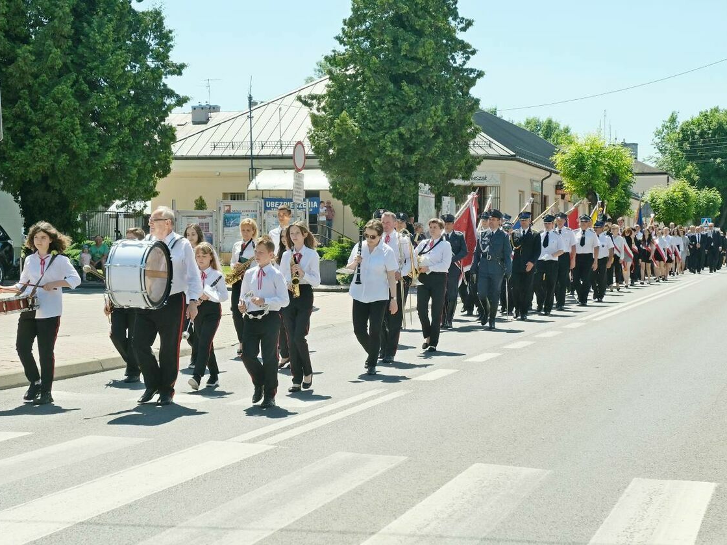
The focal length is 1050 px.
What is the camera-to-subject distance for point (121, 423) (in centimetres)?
849

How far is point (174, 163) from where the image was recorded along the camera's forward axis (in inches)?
1915

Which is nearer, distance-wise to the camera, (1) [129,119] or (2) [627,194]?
(1) [129,119]

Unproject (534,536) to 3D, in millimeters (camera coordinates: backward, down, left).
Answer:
(-5162, 1294, -839)

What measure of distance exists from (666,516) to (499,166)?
43.3 meters

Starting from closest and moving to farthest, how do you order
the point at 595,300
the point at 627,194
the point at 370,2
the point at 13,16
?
the point at 595,300
the point at 13,16
the point at 370,2
the point at 627,194

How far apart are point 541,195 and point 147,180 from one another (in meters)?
28.8

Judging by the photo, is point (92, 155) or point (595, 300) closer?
point (595, 300)

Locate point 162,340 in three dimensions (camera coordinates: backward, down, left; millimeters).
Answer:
(-9378, 611, 1792)

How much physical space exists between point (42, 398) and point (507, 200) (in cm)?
4087

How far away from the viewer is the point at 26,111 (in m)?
29.1

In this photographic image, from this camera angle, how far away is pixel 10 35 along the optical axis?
97.9 ft

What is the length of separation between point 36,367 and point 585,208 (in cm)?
6310

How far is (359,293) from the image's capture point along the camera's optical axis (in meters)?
11.7

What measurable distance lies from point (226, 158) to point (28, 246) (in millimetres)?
37778

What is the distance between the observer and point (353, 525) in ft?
17.5

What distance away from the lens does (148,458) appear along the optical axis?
7012 millimetres

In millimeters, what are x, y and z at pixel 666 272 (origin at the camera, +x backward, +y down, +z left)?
(-37433, 11, -10791)

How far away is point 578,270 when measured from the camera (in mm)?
23684

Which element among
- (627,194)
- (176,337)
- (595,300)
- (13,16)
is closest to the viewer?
(176,337)

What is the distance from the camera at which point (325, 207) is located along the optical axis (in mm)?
44465

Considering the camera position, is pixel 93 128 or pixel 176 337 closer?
pixel 176 337

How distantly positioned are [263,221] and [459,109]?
1050 cm
